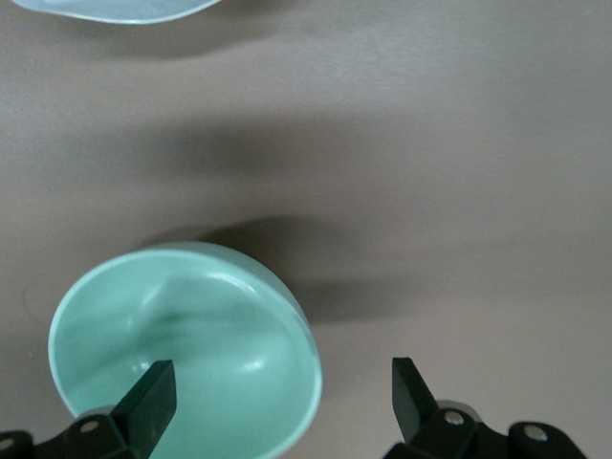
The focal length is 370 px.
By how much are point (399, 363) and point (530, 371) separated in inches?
6.10

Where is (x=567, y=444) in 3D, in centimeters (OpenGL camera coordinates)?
(6.4, -5.3, -9.1)

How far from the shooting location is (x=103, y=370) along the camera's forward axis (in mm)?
212

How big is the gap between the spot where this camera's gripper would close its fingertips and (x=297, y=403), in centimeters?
5.4

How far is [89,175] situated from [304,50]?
13.6cm

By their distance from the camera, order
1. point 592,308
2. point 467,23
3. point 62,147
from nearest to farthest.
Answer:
1. point 467,23
2. point 62,147
3. point 592,308

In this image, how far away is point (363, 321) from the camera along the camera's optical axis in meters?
0.23

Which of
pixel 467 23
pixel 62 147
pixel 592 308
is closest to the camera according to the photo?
pixel 467 23

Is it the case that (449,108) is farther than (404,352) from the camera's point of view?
No

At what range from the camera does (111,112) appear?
19.4cm

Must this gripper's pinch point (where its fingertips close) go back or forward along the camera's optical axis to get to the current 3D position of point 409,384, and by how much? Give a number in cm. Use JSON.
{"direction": "back", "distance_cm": 4.0}

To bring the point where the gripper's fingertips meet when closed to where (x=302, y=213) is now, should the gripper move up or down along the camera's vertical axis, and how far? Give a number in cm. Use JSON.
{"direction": "up", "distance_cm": 6.9}

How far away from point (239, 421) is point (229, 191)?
141 mm

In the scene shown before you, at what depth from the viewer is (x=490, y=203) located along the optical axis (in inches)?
8.00

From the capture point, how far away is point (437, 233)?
0.21 meters

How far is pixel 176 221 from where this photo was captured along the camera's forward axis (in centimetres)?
21.3

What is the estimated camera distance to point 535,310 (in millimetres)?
224

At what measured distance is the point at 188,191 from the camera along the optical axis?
0.679 feet

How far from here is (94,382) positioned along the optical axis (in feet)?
0.68

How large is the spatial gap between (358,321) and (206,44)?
177 millimetres

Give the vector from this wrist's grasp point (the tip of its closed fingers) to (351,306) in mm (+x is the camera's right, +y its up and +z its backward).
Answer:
(37, 13, -64)

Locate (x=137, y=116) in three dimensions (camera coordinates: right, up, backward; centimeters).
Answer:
(-9.0, 6.1, -19.4)

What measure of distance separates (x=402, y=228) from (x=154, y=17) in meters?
0.16

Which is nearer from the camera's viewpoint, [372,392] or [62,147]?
[62,147]

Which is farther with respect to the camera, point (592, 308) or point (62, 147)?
point (592, 308)

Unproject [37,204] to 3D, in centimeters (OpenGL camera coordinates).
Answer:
(-15.7, 1.6, -21.2)

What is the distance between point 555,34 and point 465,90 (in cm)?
4.6
